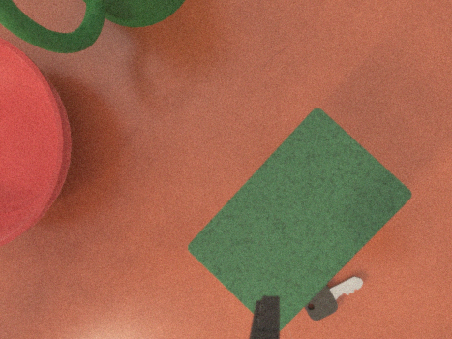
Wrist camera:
To reach the sponge, how far do I go left or right, up or down, forward or back (centimeters)?

Left by 3.1 centimeters / up by 3.9 centimeters / forward by 3.1 centimeters.

what sideways move puts the gripper in line with the bowl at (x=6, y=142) (centimeters)?

Left by 22.2 centimeters.

How far ahead of your fingertips is the key, counting only the way the gripper faces (centimeters)?

6.1 centimeters.

Relative to the gripper, is the key on the left? Return a boolean.

True

Is the spot at (x=268, y=152) left or right of the gripper, and by how much (centimeters)?

Left by 4.8 centimeters.

What lateral and vertical jog brings the TCP onto the line toward the spot at (x=254, y=74) (centimeters)?

Left by 5.7 centimeters / up by 12.4 centimeters.

